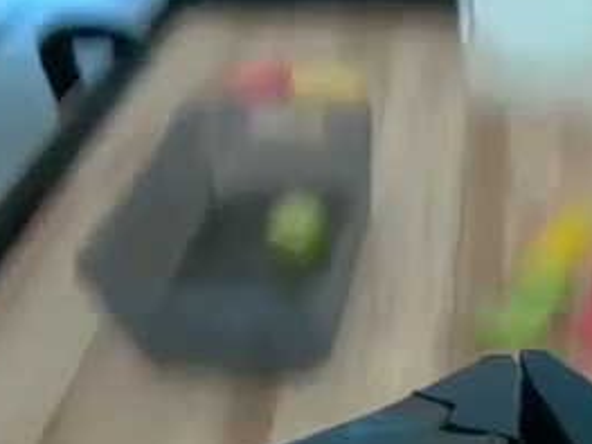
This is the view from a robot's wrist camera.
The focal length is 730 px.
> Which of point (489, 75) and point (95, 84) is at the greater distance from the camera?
point (95, 84)
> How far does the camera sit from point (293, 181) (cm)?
56.3 cm
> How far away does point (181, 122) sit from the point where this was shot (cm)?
54.0 cm
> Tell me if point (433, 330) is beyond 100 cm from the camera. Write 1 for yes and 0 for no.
0
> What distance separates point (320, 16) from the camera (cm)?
78.6 cm
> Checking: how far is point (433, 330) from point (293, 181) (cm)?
17.2 cm
